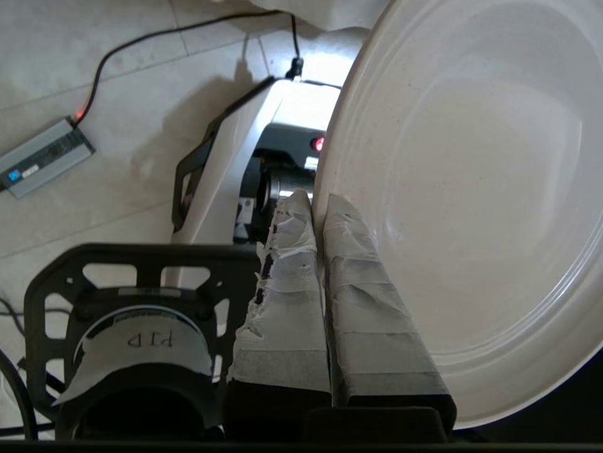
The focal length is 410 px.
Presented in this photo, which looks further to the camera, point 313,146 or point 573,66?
point 313,146

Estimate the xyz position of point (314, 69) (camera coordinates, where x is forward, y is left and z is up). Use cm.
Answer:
(107.7, -3.2, 41.1)

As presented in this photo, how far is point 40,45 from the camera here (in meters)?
0.879

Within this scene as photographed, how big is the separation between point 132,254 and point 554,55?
25.6 centimetres

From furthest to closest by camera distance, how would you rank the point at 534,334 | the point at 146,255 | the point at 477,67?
the point at 146,255 > the point at 534,334 > the point at 477,67

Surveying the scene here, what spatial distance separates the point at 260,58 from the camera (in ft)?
3.377

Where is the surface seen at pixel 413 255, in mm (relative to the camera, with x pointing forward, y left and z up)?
(180, -48, -12)

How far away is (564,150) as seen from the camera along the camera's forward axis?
0.611 ft

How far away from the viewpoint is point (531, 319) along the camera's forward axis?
20.0 cm

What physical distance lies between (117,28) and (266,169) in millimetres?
470

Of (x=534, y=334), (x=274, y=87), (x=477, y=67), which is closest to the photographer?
(x=477, y=67)

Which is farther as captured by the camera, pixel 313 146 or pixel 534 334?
pixel 313 146

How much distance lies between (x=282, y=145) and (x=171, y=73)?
35.1cm

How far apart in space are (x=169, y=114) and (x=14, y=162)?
370 mm

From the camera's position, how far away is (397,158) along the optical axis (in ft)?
0.530

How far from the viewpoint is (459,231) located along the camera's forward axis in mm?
185

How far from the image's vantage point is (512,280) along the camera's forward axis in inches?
7.87

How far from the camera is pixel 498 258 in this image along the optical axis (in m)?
0.196

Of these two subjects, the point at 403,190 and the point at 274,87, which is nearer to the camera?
the point at 403,190

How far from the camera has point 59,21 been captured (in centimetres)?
87.4

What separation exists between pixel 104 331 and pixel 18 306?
1.073 metres

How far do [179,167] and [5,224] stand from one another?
0.520 meters

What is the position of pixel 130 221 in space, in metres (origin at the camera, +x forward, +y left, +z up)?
(1.079, 0.462, 0.014)
